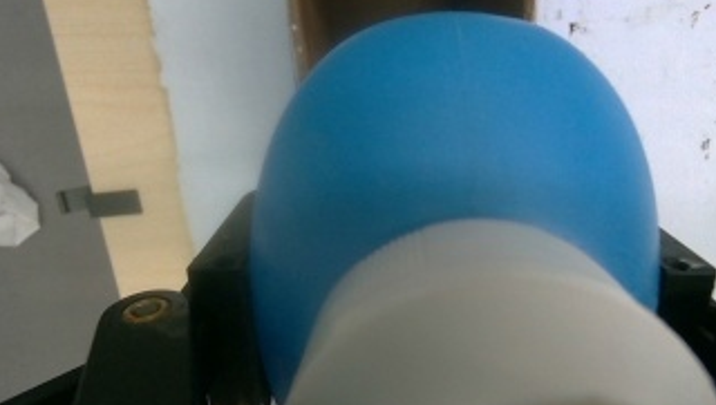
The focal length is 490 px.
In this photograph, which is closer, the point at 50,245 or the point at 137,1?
the point at 137,1

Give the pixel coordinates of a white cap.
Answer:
[500,363]

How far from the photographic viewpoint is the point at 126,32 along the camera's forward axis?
1.232ft

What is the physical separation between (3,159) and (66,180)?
13.9cm

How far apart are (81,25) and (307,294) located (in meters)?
0.39

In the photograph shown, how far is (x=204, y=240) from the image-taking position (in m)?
0.42

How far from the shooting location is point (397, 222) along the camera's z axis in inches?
3.08

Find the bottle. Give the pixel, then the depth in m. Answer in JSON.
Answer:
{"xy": [455, 144], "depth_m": 0.079}

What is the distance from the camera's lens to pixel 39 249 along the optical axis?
1.18 m

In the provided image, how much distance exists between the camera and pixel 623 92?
0.36 meters

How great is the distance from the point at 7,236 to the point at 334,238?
1349 millimetres

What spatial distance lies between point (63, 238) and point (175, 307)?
4.176 ft

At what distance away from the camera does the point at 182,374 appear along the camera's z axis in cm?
7.2

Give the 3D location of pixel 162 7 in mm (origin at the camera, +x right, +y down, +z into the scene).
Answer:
(-142, -142, 359)

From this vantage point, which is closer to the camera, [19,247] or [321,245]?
[321,245]

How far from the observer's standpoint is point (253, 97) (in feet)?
1.23

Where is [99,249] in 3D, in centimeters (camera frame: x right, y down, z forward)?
(-61.3, 11.2, 118.0)

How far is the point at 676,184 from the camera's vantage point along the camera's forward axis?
378 mm

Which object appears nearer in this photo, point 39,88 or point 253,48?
point 253,48
